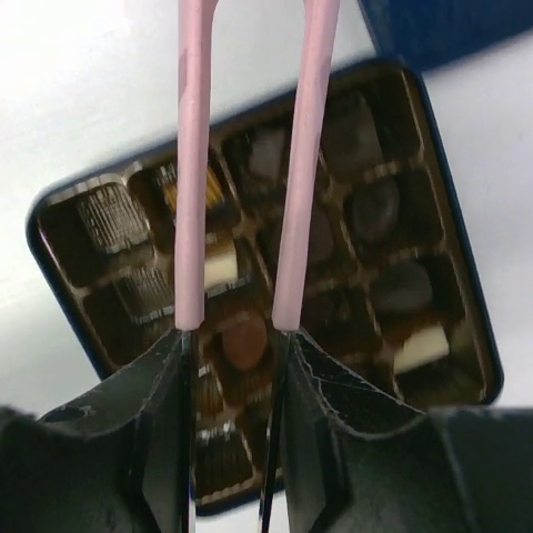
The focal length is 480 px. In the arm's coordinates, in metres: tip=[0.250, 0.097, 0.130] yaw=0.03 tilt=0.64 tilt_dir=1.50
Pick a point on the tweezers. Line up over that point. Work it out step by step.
Tweezers: at (317, 28)
Going straight down, the gripper lands at: (223, 256)
Offset right in the picture ≈ 0.018 m
Offset up in the picture ≈ 0.080 m
Picture right, in the arm's axes = (cos(yaw), sin(yaw)) = (cos(0.03), sin(0.03)) = (1.000, 0.030)
Picture up, in the arm's axes = (-sin(yaw), cos(yaw)) = (-0.030, 1.000)
Move = offset right * picture right + offset up * picture up = 0.018 * (1.000, 0.030) + 0.080 * (-0.030, 1.000) = (0.016, 0.081) m
Target = tip + move = (0.250, 0.097) + (0.016, 0.081) = (0.266, 0.178) m
Distance to move = sqrt(0.016^2 + 0.081^2) = 0.083 m
Lined up already (within 0.02 m)? 0.083 >= 0.02, so no
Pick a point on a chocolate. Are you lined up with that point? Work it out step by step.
Chocolate: at (401, 289)
Going straight down, the gripper lands at: (223, 256)
Offset right in the picture ≈ 0.089 m
Offset up in the picture ≈ -0.017 m
Picture right, in the arm's axes = (cos(yaw), sin(yaw)) = (cos(0.03), sin(0.03)) = (1.000, 0.030)
Picture up, in the arm's axes = (-sin(yaw), cos(yaw)) = (-0.030, 1.000)
Move = offset right * picture right + offset up * picture up = 0.089 * (1.000, 0.030) + (-0.017) * (-0.030, 1.000) = (0.090, -0.014) m
Target = tip + move = (0.250, 0.097) + (0.090, -0.014) = (0.340, 0.083) m
Distance to move = sqrt(0.090^2 + (-0.014)^2) = 0.091 m
Lined up (within 0.02 m)? 0.091 >= 0.02, so no
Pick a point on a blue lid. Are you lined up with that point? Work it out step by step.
Blue lid: at (428, 32)
Going straight down, the gripper lands at: (223, 256)
Offset right in the picture ≈ 0.107 m
Offset up in the picture ≈ 0.111 m
Picture right, in the arm's axes = (cos(yaw), sin(yaw)) = (cos(0.03), sin(0.03)) = (1.000, 0.030)
Picture up, in the arm's axes = (-sin(yaw), cos(yaw)) = (-0.030, 1.000)
Move = offset right * picture right + offset up * picture up = 0.107 * (1.000, 0.030) + 0.111 * (-0.030, 1.000) = (0.104, 0.114) m
Target = tip + move = (0.250, 0.097) + (0.104, 0.114) = (0.354, 0.211) m
Distance to move = sqrt(0.104^2 + 0.114^2) = 0.154 m
Lined up (within 0.02 m)? 0.154 >= 0.02, so no
